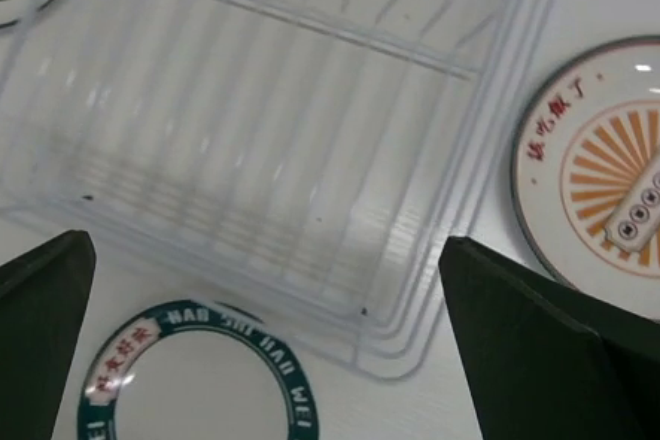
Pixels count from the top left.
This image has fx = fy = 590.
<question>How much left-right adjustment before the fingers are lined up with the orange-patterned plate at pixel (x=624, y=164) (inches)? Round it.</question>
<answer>right by 10 in</answer>
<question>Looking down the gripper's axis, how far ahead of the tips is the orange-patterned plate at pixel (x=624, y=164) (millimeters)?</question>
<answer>186 mm</answer>
